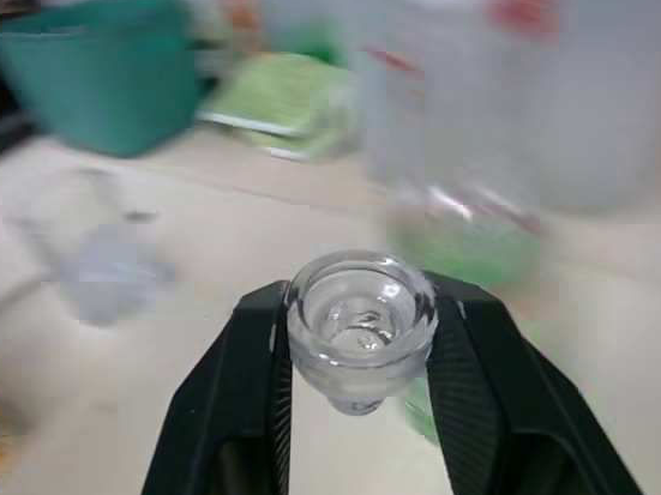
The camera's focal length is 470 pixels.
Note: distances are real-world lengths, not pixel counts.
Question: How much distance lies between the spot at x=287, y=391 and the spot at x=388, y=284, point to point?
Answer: 3.1 cm

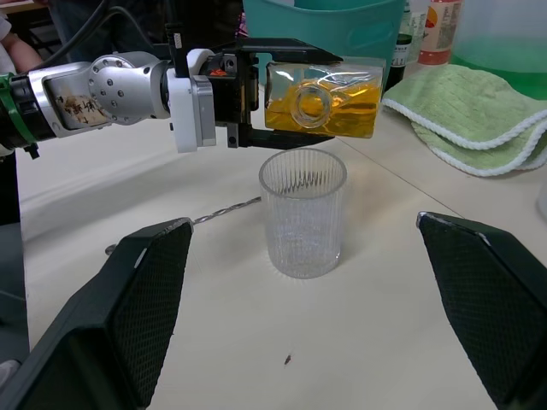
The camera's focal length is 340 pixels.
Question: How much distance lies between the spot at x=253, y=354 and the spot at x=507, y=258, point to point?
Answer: 21.7 cm

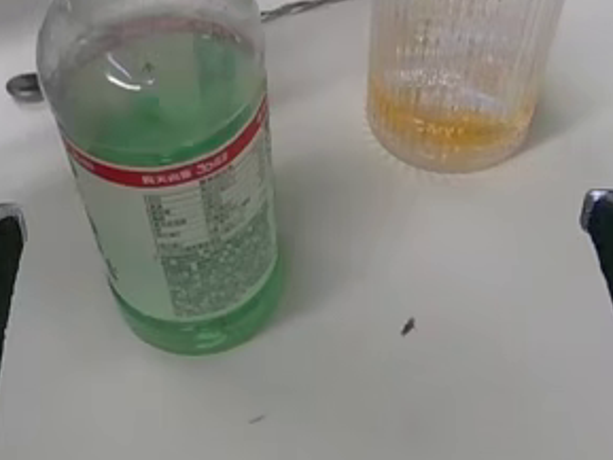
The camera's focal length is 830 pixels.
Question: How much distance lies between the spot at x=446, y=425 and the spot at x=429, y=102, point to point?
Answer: 11.4 cm

